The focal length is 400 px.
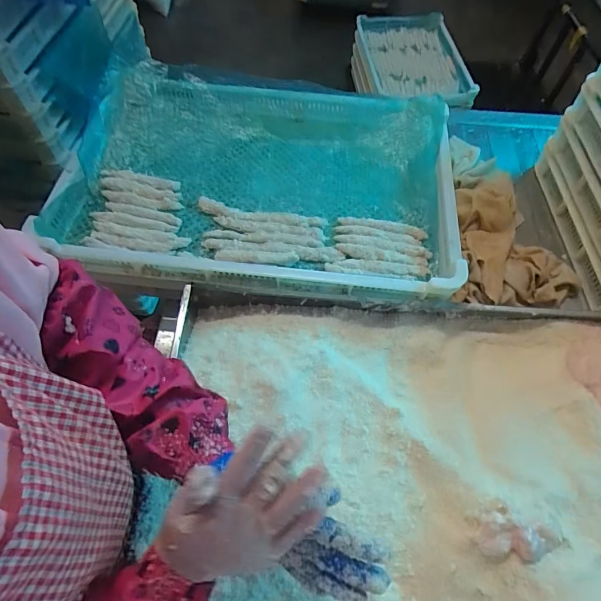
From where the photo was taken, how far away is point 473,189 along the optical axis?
2.380 feet

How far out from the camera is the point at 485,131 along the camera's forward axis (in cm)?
86.3

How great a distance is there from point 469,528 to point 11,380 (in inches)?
16.28

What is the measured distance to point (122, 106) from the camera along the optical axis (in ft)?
2.261

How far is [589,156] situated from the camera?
65.1 centimetres

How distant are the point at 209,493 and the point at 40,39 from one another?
3.240ft

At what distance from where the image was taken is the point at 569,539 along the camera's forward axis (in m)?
0.383

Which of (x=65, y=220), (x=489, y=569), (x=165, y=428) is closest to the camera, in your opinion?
(x=165, y=428)

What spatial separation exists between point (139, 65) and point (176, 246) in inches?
15.37

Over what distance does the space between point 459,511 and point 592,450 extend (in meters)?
0.161

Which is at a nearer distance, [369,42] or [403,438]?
[403,438]

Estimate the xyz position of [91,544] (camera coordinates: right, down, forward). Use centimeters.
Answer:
(-13.4, 15.7, 26.0)

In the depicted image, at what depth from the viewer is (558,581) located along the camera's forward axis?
366 mm

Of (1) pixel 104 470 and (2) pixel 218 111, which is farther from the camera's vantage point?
(2) pixel 218 111

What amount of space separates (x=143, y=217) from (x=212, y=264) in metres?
0.160

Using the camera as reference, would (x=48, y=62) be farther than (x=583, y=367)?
Yes

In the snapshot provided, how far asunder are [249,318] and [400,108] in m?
0.482

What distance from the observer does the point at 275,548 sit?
28.7cm

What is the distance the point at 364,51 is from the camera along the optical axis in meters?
2.205

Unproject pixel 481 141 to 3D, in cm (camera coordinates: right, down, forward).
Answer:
(38.9, -34.1, 86.6)

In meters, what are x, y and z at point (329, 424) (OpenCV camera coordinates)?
(0.035, 0.148, 0.479)

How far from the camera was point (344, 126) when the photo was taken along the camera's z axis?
0.763 meters

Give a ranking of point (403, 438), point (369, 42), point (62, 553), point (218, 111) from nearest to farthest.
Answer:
point (62, 553) < point (403, 438) < point (218, 111) < point (369, 42)
